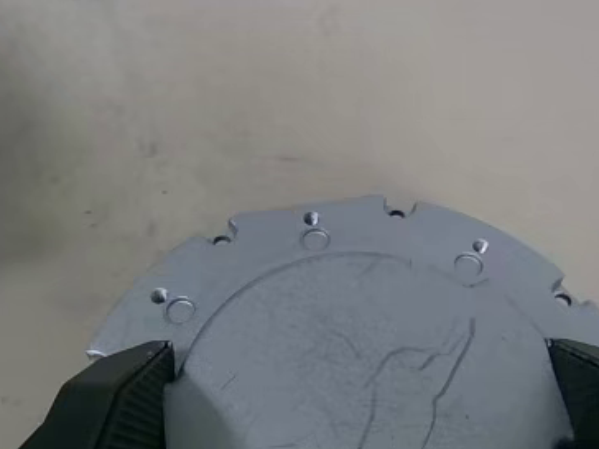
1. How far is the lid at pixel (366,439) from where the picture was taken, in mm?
86 millimetres.
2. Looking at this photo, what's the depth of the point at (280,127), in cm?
16.4 centimetres.
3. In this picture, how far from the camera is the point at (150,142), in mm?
160 millimetres.
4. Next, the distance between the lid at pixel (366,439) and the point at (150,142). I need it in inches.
3.9 inches.
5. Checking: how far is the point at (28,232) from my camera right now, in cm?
14.3 centimetres.
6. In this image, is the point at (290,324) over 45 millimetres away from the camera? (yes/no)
Yes.
